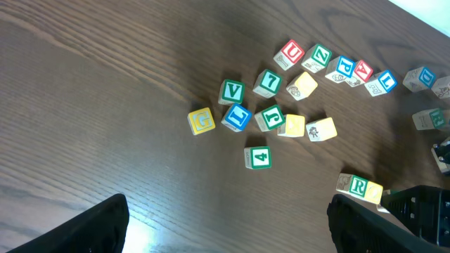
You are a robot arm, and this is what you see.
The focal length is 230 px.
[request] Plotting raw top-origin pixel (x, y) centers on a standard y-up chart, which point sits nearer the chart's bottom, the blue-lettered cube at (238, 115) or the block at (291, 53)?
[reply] the block
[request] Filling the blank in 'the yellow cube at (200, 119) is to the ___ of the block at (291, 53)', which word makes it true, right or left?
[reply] left
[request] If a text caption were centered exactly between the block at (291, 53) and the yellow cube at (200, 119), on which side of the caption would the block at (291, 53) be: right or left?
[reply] right
